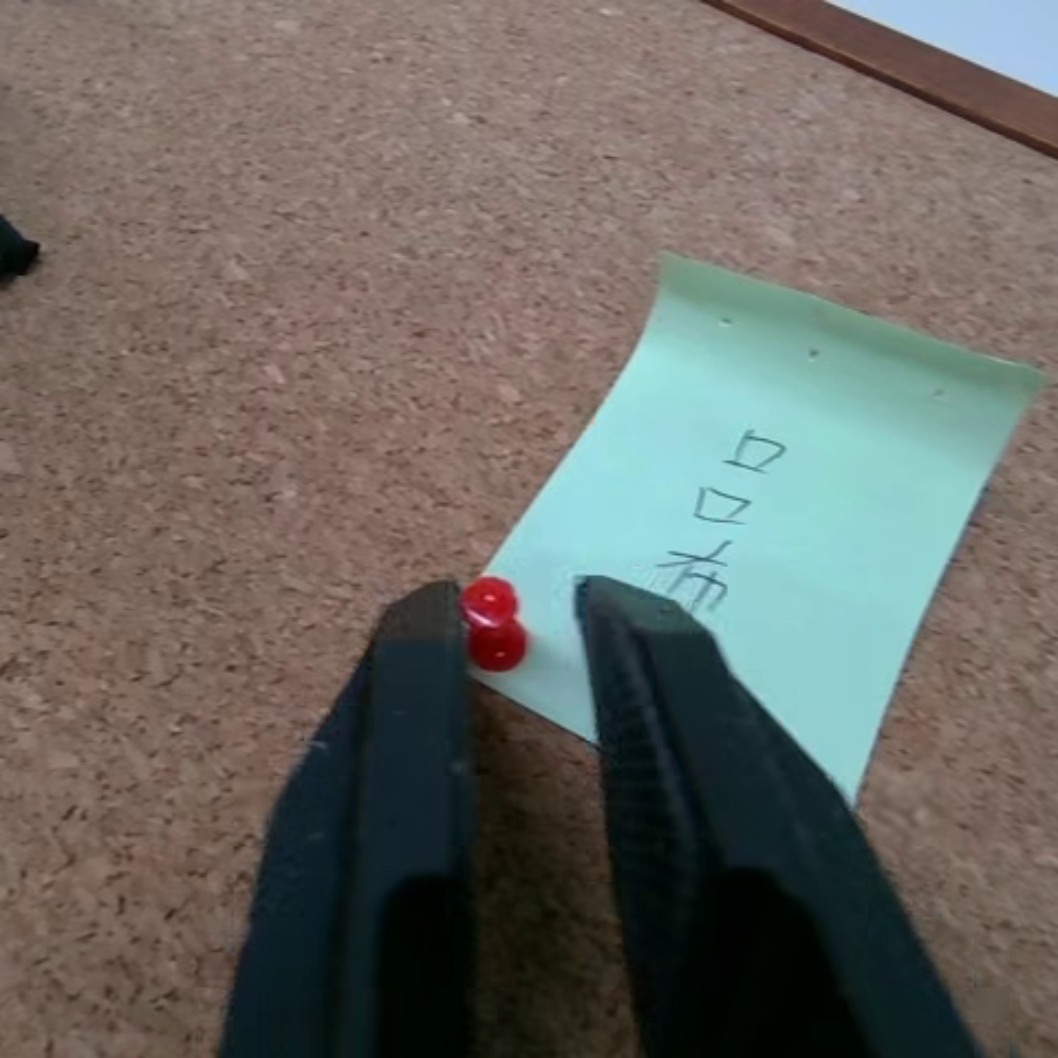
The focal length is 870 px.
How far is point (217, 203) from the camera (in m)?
0.16
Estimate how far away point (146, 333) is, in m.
0.14
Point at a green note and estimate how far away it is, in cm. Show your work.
Pixel: (781, 468)
Edge pixels: (573, 446), (924, 605)
Size in pixels = sqrt((924 - 573)^2 + (605 - 446)^2) = 385 px
Physical size ≈ 5.1 cm
Depth = focal length * physical size / size in pixels = 870 * 5.1 / 385 = 11.5 cm
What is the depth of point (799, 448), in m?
0.13
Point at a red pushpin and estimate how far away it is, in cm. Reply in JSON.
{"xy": [497, 640], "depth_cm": 10.3}
